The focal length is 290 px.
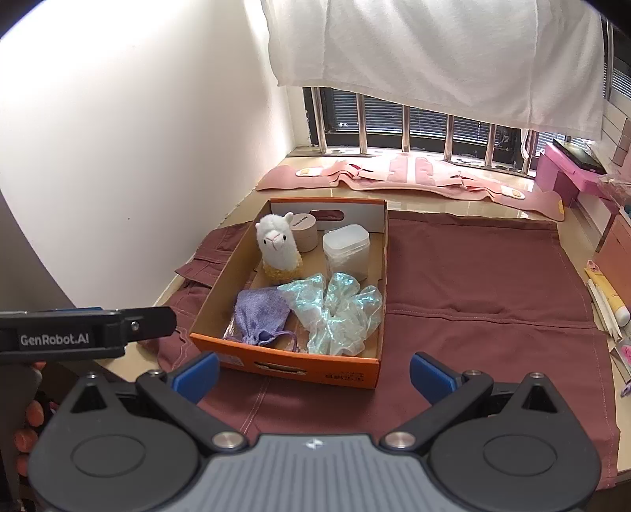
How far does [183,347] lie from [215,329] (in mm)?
58

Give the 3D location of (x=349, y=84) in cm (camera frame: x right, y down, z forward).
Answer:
(8.7, -50.9, 61.6)

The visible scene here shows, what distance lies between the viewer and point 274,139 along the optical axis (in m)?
0.812

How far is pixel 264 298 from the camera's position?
393 mm

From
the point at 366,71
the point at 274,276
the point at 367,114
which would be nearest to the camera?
the point at 274,276

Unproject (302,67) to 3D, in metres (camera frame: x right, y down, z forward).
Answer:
(-0.033, -0.548, 0.591)

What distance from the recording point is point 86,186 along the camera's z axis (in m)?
0.305

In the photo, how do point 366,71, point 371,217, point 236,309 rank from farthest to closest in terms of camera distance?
point 366,71
point 371,217
point 236,309

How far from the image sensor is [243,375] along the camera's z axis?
0.357 metres

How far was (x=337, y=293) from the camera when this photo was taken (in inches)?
15.13

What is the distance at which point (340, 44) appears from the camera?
0.545 metres

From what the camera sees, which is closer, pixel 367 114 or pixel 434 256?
pixel 434 256

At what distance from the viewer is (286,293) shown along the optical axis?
379 millimetres

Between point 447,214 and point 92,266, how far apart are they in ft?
2.092

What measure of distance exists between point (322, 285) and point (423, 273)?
6.79 inches

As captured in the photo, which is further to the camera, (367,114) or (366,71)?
(367,114)

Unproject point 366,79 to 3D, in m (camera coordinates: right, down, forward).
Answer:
(0.131, -0.520, 0.603)

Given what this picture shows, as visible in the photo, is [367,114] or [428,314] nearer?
[428,314]

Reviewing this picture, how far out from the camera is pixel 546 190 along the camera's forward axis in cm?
59.2

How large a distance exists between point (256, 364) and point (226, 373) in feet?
0.206

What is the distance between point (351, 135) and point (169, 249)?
2.246 ft

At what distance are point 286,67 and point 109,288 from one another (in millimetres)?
656

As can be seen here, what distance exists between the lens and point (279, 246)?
0.383m
